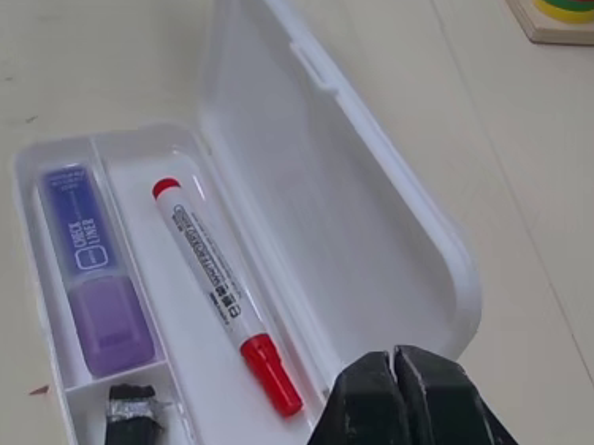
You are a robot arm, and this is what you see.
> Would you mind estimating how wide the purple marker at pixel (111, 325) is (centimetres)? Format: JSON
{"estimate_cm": 2.5}
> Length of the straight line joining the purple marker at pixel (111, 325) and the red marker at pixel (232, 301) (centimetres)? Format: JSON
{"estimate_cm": 5.0}
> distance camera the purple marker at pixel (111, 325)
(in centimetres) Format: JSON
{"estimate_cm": 24.8}
